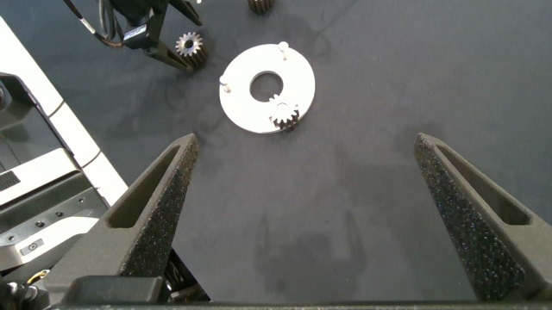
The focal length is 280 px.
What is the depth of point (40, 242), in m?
0.401
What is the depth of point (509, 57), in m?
0.365
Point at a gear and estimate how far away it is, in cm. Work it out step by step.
Position in the image: (191, 48)
Edge pixels: (183, 57), (202, 43)
Size in the image = √((202 - 183)² + (57 - 43)²) = 24 px
True size ≈ 3.5 cm
Distance = focal length × true size / size in the image = 280 × 3.5 / 24 = 40.8 cm
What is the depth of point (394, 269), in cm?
32.4
